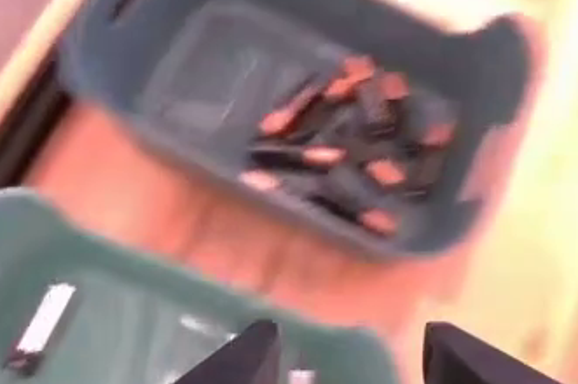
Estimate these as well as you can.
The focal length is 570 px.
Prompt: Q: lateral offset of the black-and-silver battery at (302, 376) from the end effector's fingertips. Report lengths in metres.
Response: Probably 0.012 m to the left.

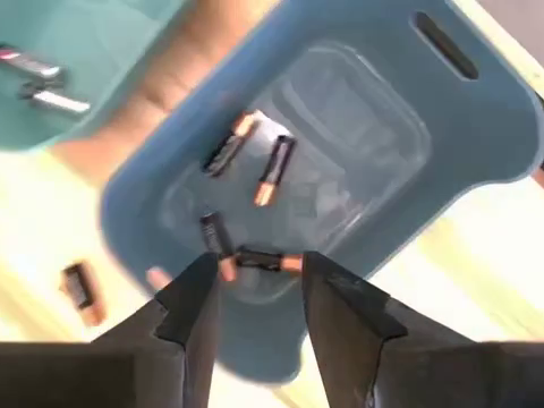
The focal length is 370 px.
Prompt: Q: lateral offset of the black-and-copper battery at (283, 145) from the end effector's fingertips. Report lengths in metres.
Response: Probably 0.030 m to the right.

